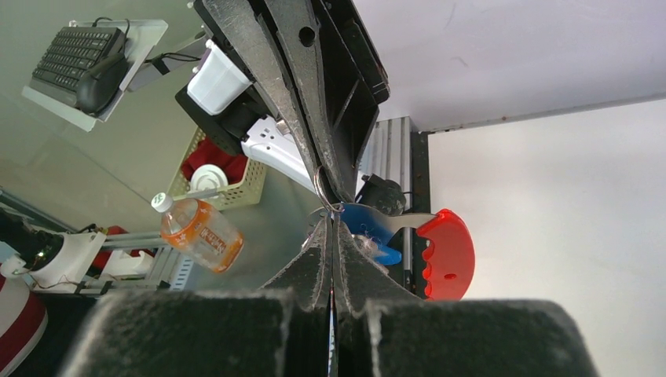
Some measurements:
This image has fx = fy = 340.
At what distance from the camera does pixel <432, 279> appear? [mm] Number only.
175
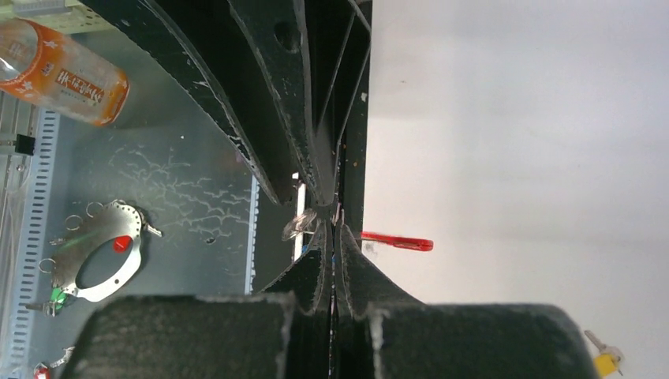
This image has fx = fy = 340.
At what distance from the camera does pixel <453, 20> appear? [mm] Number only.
500
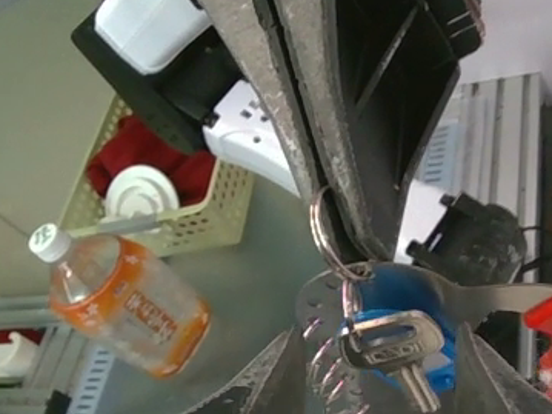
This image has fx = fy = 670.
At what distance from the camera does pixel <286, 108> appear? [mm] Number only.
159
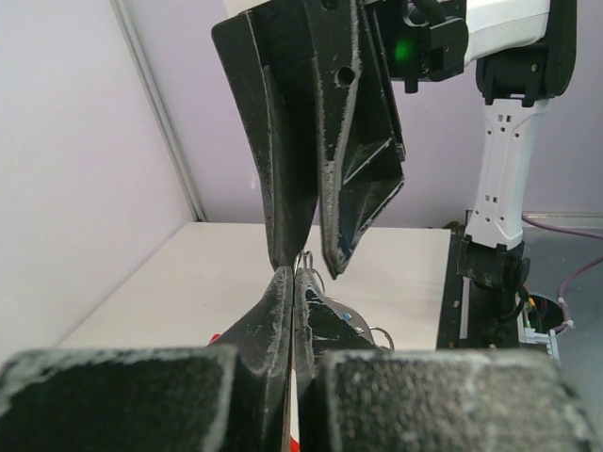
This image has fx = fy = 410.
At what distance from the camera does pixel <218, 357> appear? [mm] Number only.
34
